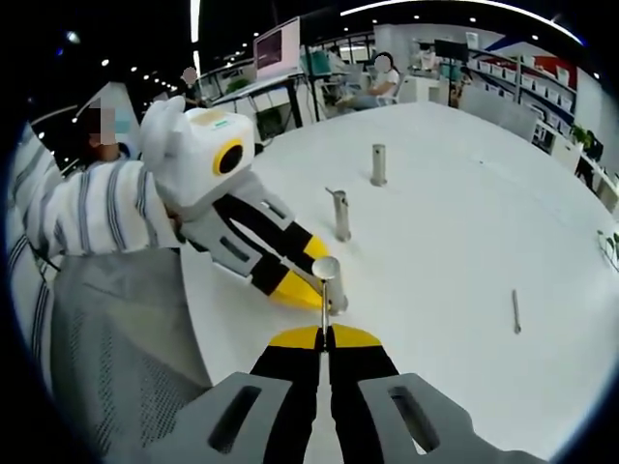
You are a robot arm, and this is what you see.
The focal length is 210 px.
**Question:** What's the camera-distance offset of the surface at x=306, y=200 beyond the surface at x=230, y=162, in mm? Return JSON.
**Answer:** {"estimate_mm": 191}

**Question:** Depth reading at the surface at x=376, y=112, in mm? Return JSON.
**Answer:** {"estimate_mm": 625}

**Question:** Determine whether the surface at x=444, y=80 or the surface at x=268, y=287 is closer to the camera. Return JSON.
**Answer:** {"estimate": "surface at x=268, y=287"}

